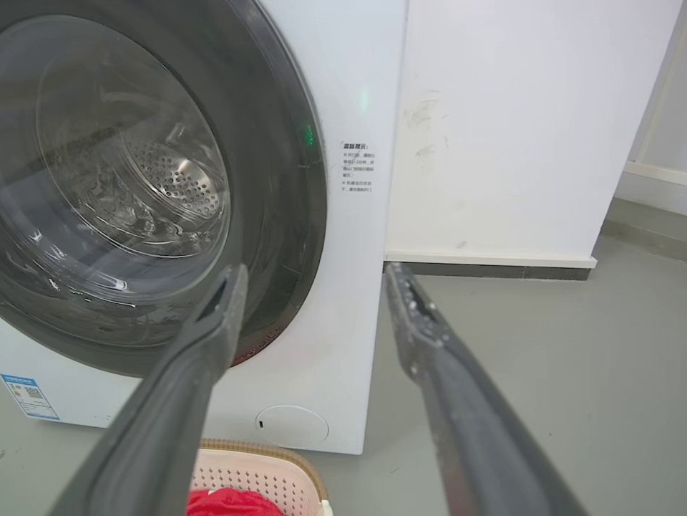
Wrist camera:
Prompt: How far off is pixel <426, 66> from whoever took this picture? Answer in a sentence.
Response: Pixel <426, 66> lies at roughly 80.0 cm from the camera.

Prompt: distance from camera to pixel <234, 127>? Answer in a sentence.
Response: Pixel <234, 127> lies at roughly 28.9 cm from the camera.

Prompt: From the camera's point of view, which is nearer: pixel <67, 430> or pixel <545, 180>? Answer in a sentence.
Response: Of pixel <545, 180> and pixel <67, 430>, the one nearer the lens is pixel <67, 430>.

Prompt: Tell me the distance from the camera to pixel <579, 438>. Answer in a sentence.
Response: Seen from the camera, pixel <579, 438> lies at a depth of 61.8 cm.

Prompt: What's the depth of pixel <176, 270> in this frame? Answer in a sentence.
Response: The depth of pixel <176, 270> is 42.0 cm.

Prompt: What's the camera's distance to pixel <1, 224>? Answer in a sentence.
Response: The distance between the lens and pixel <1, 224> is 37.1 cm.

Prompt: how far between pixel <579, 438> and pixel <426, 66>
Answer in a sentence.
Response: Taking depth into account, pixel <579, 438> and pixel <426, 66> are 78.5 cm apart.

